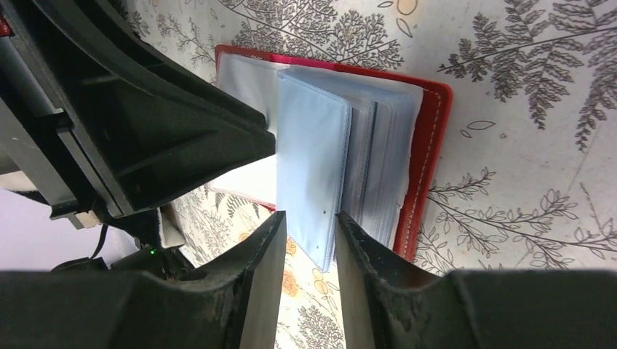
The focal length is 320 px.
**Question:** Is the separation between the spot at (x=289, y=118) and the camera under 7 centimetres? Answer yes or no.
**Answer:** No

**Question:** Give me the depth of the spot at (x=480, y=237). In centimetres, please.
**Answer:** Along the camera's viewing axis, the spot at (x=480, y=237) is 13.0 centimetres out.

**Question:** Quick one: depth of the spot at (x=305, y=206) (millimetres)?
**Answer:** Measured from the camera, the spot at (x=305, y=206) is 171 millimetres away.

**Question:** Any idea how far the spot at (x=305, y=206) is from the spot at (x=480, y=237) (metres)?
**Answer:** The distance from the spot at (x=305, y=206) to the spot at (x=480, y=237) is 0.084 metres.

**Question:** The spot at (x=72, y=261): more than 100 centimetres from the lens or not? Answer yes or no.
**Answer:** No

